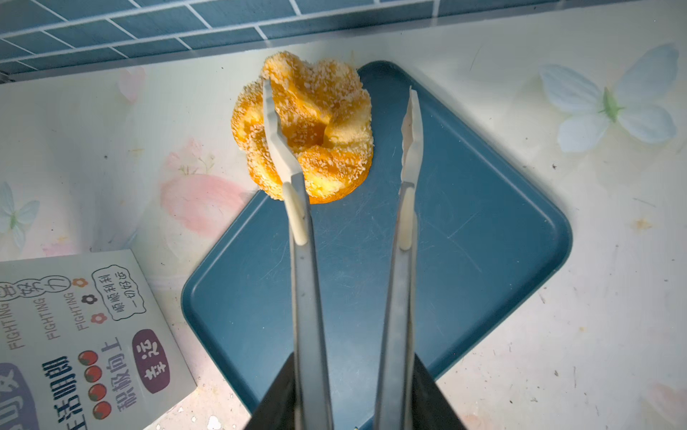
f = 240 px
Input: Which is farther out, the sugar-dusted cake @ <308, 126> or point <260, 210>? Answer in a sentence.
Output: Comparing how far the sugar-dusted cake @ <308, 126> and point <260, 210> are from the camera, the farther is point <260, 210>.
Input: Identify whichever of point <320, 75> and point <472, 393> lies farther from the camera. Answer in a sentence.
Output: From the camera's viewpoint, the farther of point <320, 75> and point <472, 393> is point <472, 393>.
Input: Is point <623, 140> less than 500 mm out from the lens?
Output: Yes.
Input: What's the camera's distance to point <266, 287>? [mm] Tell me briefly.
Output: The camera depth at point <266, 287> is 295 mm.
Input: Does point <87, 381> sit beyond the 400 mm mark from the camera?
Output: No.
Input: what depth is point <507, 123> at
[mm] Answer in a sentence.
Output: Seen from the camera, point <507, 123> lies at a depth of 243 mm.
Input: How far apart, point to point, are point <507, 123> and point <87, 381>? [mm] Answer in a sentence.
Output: The direct distance between point <507, 123> and point <87, 381> works out to 486 mm.
